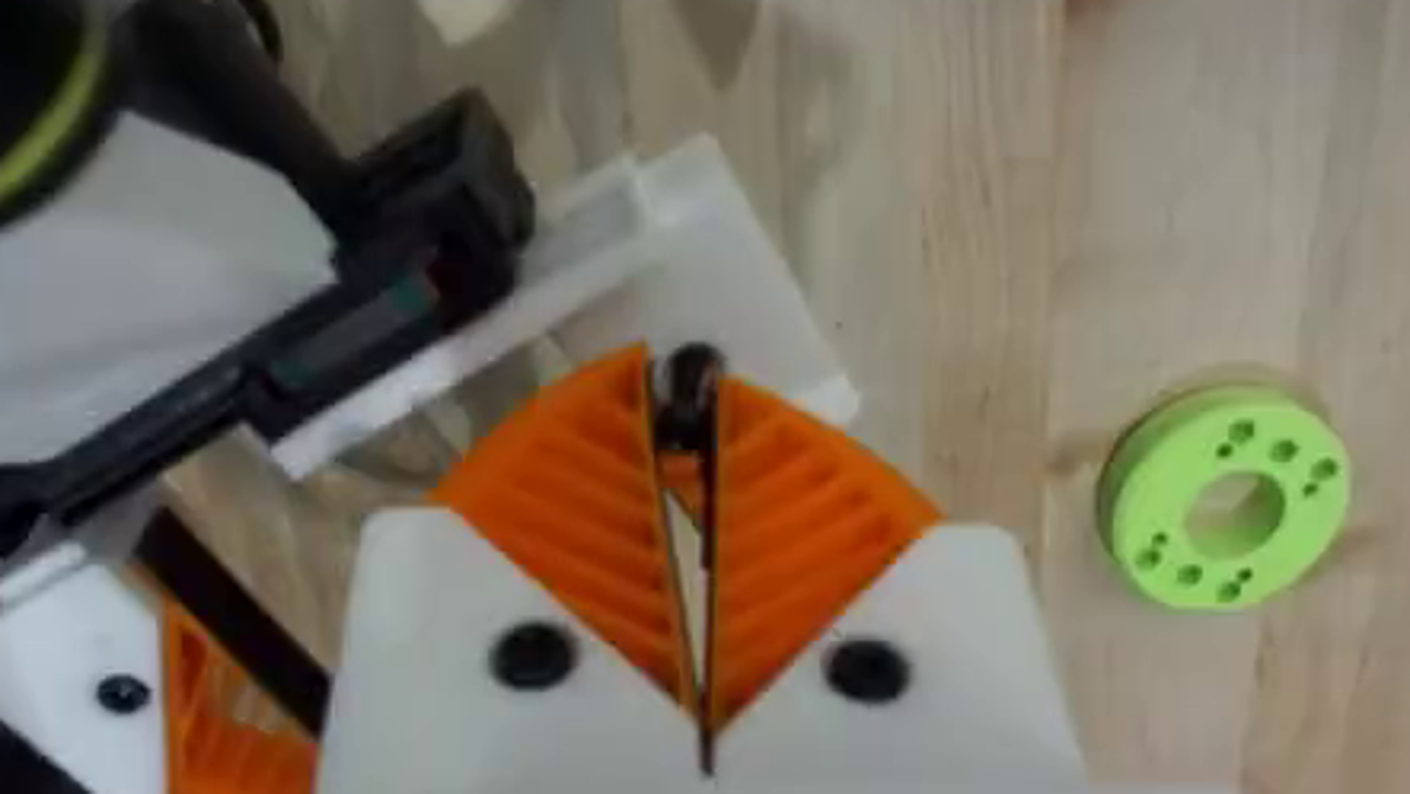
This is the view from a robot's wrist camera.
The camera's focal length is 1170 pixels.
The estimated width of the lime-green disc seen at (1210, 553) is 9.0 cm.
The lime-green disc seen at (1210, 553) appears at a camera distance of 43.2 cm.
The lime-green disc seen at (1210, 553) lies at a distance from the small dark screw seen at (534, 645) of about 36.4 cm.
